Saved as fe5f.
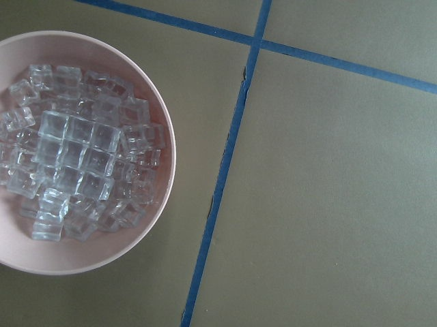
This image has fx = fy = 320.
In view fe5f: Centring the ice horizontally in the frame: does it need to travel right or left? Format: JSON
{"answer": "right"}
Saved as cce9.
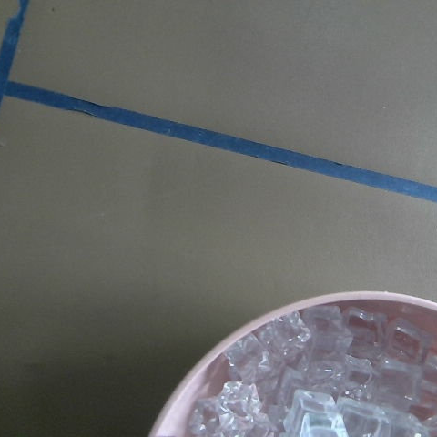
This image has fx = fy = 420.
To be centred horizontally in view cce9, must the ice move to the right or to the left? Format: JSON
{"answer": "left"}
